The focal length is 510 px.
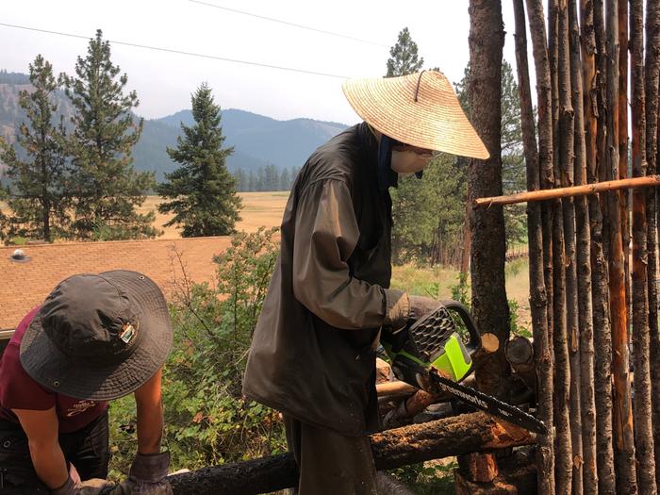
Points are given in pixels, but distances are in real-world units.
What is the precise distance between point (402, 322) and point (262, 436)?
3.05 metres

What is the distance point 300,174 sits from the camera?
212 cm

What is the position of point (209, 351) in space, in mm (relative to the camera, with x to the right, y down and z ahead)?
(-1268, 1094, 5398)

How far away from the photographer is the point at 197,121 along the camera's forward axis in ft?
99.9

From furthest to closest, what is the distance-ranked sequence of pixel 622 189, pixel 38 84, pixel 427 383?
pixel 38 84 > pixel 622 189 > pixel 427 383

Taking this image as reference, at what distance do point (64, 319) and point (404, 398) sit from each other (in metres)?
2.74

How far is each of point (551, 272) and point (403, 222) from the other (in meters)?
26.6

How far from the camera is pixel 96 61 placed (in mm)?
29188

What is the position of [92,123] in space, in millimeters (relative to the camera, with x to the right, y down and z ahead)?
(-13896, -7238, 29984)

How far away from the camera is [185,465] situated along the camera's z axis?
4457 mm

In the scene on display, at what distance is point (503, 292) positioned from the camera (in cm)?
329

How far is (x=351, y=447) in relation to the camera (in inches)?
84.1

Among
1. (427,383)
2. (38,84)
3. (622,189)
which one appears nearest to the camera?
(427,383)

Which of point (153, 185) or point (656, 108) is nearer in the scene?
point (656, 108)

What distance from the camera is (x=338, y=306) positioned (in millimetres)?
1868

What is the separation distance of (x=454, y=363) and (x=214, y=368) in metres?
3.58

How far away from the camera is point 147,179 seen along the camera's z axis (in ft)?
102

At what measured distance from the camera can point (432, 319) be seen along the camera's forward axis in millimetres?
2113

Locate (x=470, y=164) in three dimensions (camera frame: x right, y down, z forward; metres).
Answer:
(0.93, -0.55, 3.39)

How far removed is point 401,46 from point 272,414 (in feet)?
85.5

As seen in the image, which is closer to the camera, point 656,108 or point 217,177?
point 656,108

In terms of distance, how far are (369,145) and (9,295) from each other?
22326mm
